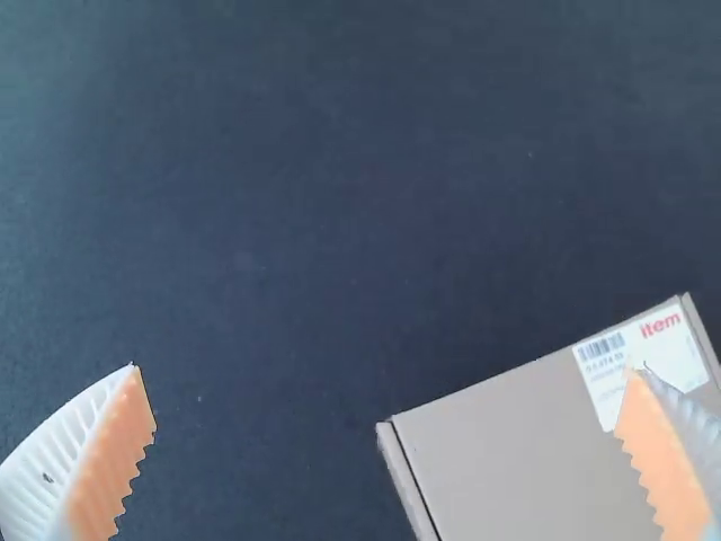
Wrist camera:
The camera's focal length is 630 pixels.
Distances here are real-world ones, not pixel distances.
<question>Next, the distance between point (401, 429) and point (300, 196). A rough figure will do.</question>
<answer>Around 20 centimetres.</answer>
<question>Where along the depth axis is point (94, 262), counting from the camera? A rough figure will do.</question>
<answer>Around 40 centimetres.</answer>
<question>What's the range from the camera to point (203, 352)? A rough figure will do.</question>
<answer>Around 38 centimetres.</answer>
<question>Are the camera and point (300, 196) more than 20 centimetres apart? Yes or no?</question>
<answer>Yes.</answer>
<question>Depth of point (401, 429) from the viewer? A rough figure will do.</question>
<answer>Around 27 centimetres.</answer>
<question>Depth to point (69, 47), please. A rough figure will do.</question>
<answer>Around 49 centimetres.</answer>
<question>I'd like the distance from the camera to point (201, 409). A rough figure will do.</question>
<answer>Around 36 centimetres.</answer>
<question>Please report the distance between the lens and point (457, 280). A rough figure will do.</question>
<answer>Around 40 centimetres.</answer>
